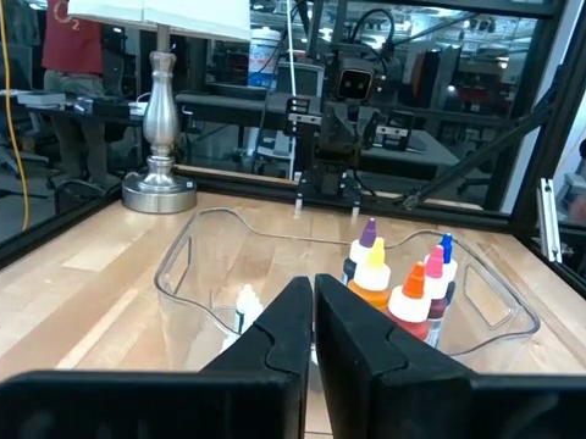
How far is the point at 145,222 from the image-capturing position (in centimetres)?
59.9

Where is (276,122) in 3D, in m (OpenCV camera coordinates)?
(-0.045, -0.256, 1.049)

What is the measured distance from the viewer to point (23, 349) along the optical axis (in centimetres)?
31.4

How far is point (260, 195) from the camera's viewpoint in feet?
2.56

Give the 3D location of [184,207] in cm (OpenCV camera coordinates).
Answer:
(-18.5, -2.0, 66.9)

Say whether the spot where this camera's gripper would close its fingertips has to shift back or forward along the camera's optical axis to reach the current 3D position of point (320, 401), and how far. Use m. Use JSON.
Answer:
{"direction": "forward", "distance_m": 0.196}

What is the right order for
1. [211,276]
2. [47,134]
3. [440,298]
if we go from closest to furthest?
[440,298] → [211,276] → [47,134]

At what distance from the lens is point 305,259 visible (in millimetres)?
545

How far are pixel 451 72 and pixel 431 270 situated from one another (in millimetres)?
2999

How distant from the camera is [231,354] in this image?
0.205ft

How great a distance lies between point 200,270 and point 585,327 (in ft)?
1.50

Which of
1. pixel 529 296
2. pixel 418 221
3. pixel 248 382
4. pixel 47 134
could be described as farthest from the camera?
pixel 47 134

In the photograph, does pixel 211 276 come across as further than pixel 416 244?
No

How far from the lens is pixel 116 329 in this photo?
1.165 feet

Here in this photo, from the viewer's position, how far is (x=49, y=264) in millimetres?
446

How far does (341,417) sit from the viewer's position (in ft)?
0.26

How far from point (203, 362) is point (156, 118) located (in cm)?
44.8

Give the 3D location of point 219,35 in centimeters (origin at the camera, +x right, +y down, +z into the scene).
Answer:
(-10.8, -26.6, 57.1)

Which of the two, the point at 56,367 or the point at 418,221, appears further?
the point at 418,221

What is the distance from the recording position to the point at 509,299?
49.6 centimetres

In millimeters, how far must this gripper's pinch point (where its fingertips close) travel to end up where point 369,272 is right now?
214

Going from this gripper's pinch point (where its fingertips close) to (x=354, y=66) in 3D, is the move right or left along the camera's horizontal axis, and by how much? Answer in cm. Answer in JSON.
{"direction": "right", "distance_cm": 7.9}

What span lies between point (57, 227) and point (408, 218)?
589 mm

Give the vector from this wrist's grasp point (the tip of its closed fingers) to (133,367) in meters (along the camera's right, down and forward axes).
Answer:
(-0.136, 0.101, 0.205)

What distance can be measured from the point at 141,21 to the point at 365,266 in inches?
16.92

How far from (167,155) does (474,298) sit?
1.711 feet

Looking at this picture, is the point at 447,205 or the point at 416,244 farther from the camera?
the point at 447,205
